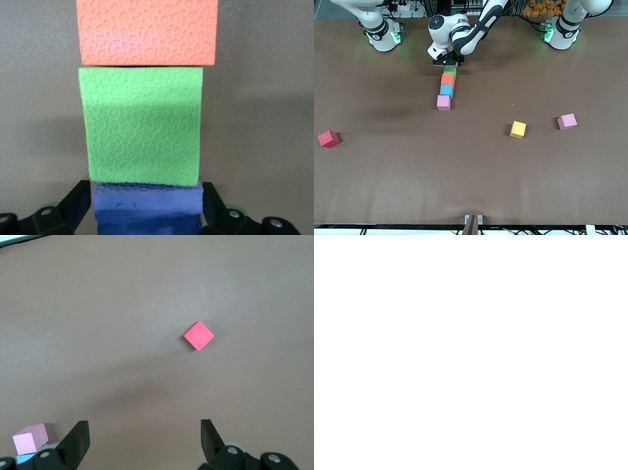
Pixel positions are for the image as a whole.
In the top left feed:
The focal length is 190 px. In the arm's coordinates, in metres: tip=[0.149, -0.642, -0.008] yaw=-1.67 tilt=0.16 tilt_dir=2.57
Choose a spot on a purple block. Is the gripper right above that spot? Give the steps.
Purple block: at (147, 208)
Spot straight below the gripper: (147, 189)
Error right in the image ≈ 0.008 m
Error up in the image ≈ 0.025 m (as if seen from straight overhead; perspective puts the point's pixel below the landing spot)
Image right, in the arm's axes = (cos(yaw), sin(yaw)) = (cos(-1.67), sin(-1.67)) = (-0.099, -0.995)
Image up, in the arm's axes = (-sin(yaw), cos(yaw)) = (0.995, -0.099)
Move = error right * image right + error up * image up = 0.008 * (-0.099, -0.995) + 0.025 * (0.995, -0.099) = (0.024, -0.010) m
Target = tip + move = (0.149, -0.642) + (0.024, -0.010) = (0.173, -0.652) m
Length of the move = sqrt(0.024^2 + (-0.010)^2) = 0.026 m
Lined up (within 0.02 m)? 0.026 >= 0.02, so no
